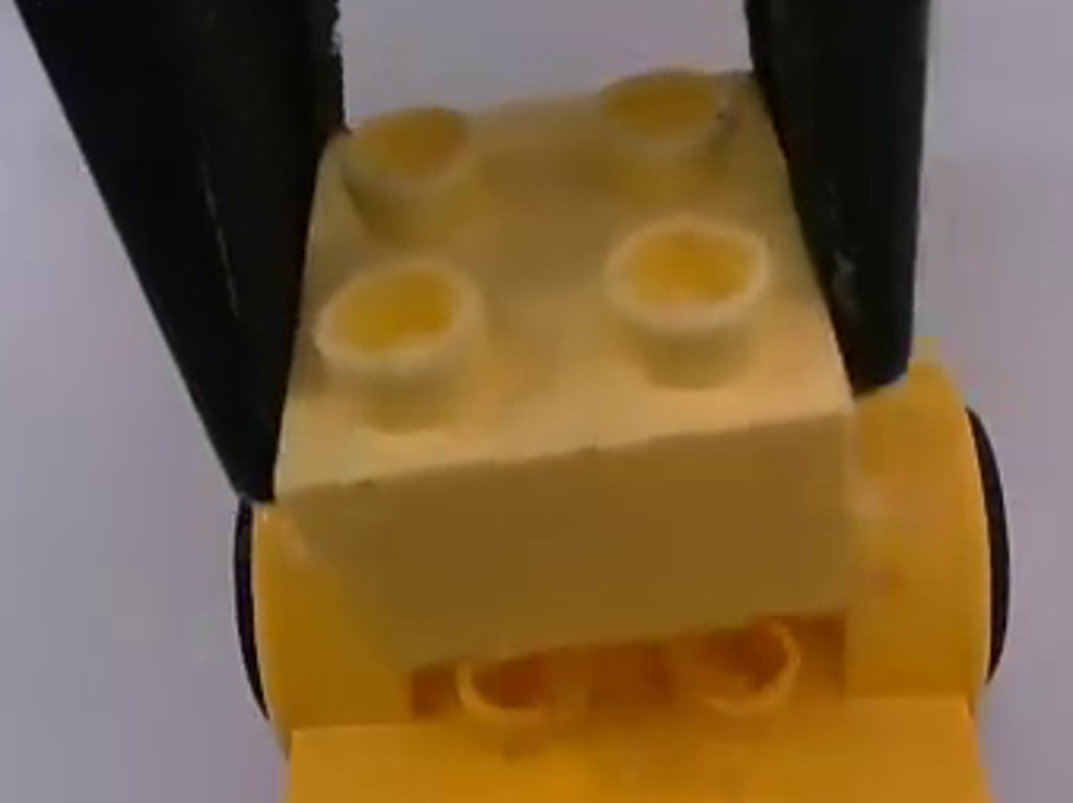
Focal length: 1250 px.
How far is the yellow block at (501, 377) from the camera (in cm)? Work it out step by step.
Physical size: about 3.2 cm
Endpoints: (285, 408), (829, 331)
Size in the image = sqrt((829 - 285)^2 + (408 - 331)^2) = 549 px
Depth = focal length * physical size / size in the image = 1250 * 3.2 / 549 = 7.3 cm
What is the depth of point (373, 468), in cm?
7.2
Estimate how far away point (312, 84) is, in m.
0.089
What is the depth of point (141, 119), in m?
0.066
